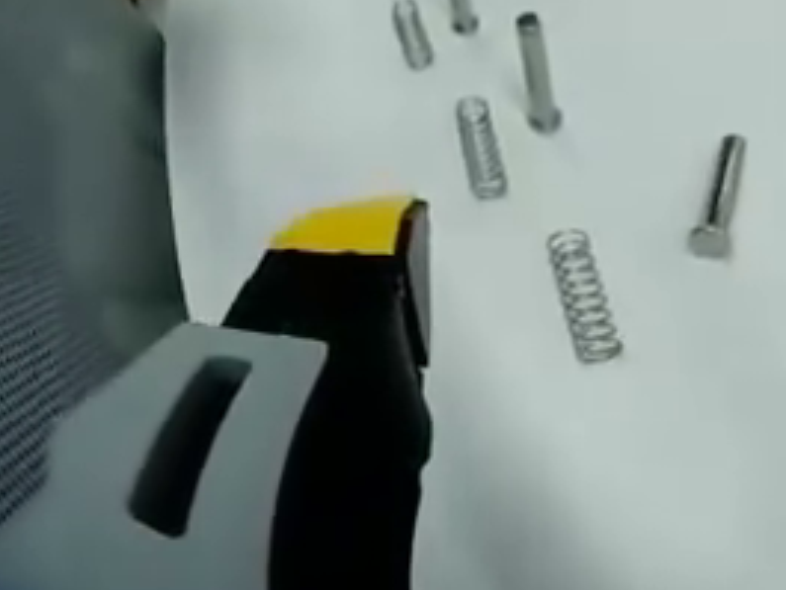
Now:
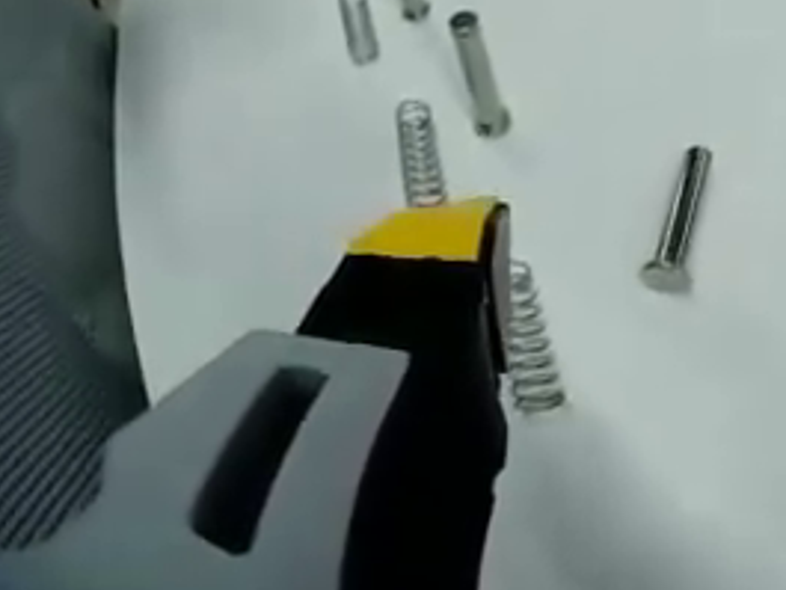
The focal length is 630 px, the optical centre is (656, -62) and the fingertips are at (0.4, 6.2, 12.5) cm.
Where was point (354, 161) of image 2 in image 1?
[411, 154]
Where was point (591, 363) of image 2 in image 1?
[642, 321]
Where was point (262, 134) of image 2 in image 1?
[322, 129]
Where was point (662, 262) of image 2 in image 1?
[708, 229]
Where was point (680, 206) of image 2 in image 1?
[718, 184]
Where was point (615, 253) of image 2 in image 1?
[662, 225]
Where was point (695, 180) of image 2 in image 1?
[731, 163]
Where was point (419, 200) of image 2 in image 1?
[479, 185]
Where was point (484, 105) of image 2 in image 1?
[540, 102]
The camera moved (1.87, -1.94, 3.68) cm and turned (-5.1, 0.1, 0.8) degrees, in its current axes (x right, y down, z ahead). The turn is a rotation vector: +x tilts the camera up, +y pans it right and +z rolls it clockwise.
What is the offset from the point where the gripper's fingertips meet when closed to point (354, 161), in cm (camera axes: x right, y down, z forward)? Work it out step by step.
Same point in image 1: (411, 154)
Lens distortion: too large to triangulate
Depth ~ 23.6 cm
Right of the camera ~ -13.0 cm
Down from the camera ~ 9.6 cm
Offset = (right, down, depth) - fingertips = (-13.0, 9.6, 23.6) - (0.4, 6.2, 12.5) = (-13.4, 3.4, 11.1) cm
Between the fingers? no
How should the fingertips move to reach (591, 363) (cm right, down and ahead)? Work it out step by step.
Same point in image 1: (642, 321)
Lens distortion: too large to triangulate
Depth ~ 16.7 cm
Right of the camera ~ -2.1 cm
Down from the camera ~ 13.6 cm
Offset = (right, down, depth) - fingertips = (-2.1, 13.6, 16.7) - (0.4, 6.2, 12.5) = (-2.5, 7.4, 4.2) cm
Between the fingers? no
